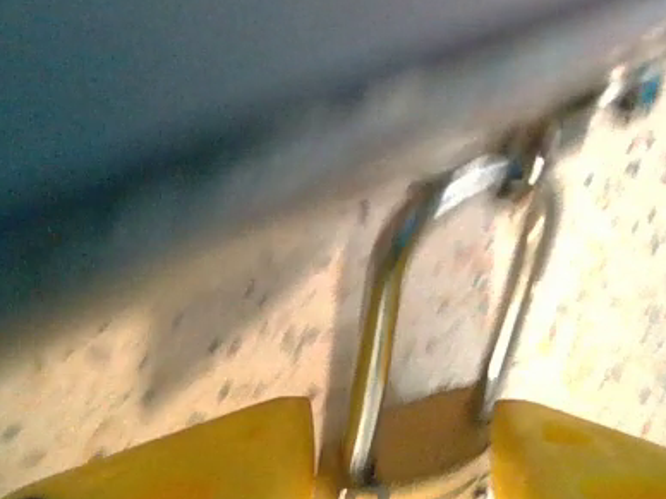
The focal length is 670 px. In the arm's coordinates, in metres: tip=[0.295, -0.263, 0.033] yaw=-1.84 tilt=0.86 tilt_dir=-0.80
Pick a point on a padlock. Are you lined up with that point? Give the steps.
Padlock: pixel (404, 482)
Spot straight below the gripper: (365, 429)
Error right in the image ≈ 0.004 m
Error up in the image ≈ -0.007 m
Image right, in the arm's axes = (cos(yaw), sin(yaw)) = (cos(-1.84), sin(-1.84)) = (-0.266, -0.964)
Image up, in the arm's axes = (-sin(yaw), cos(yaw)) = (0.964, -0.266)
Move = error right × image right + error up × image up = 0.004 × (-0.266, -0.964) + (-0.007) × (0.964, -0.266) = (-0.008, -0.002) m
Goal = tip + move = (0.295, -0.263) + (-0.008, -0.002) = (0.287, -0.265) m
Distance to move = √((-0.008)² + (-0.002)²) = 0.008 m
Lined up (within 0.02 m)? 0.008 < 0.02, so yes
